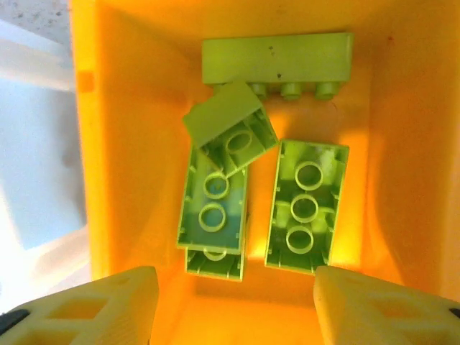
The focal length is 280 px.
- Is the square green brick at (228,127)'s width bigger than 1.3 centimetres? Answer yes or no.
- yes
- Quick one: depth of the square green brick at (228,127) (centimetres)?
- roughly 11.2 centimetres
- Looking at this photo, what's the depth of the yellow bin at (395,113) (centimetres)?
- roughly 10.6 centimetres
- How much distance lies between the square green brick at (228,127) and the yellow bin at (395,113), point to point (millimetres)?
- roughly 64 millimetres
